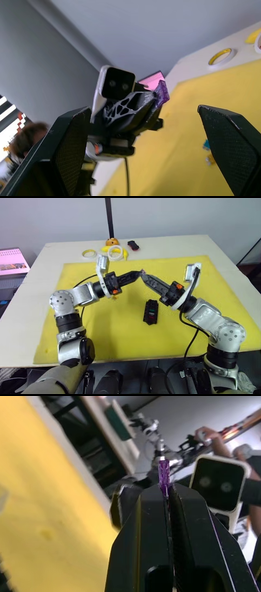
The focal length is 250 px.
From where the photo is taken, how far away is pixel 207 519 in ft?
0.231

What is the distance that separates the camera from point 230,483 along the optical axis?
8.36 inches

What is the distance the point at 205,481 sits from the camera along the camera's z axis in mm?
221

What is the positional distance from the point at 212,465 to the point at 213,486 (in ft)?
0.062

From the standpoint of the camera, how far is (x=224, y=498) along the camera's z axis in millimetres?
211

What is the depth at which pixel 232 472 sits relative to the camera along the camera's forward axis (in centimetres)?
21.2

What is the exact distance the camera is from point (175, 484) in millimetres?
92

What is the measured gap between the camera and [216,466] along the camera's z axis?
218 millimetres

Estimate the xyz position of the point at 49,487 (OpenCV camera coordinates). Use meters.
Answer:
(-0.128, -0.010, 0.391)

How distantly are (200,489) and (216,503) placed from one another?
0.019 meters

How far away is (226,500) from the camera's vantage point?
210 millimetres

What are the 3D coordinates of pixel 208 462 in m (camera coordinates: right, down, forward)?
(0.072, -0.029, 0.220)

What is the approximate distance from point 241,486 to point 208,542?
0.164 m

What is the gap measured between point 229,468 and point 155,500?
0.526 ft

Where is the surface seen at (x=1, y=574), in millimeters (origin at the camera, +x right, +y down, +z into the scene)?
(-97, 60, 192)

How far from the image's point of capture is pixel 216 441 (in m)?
1.006

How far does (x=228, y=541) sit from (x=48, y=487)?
14.10 inches

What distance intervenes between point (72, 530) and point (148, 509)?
0.335m
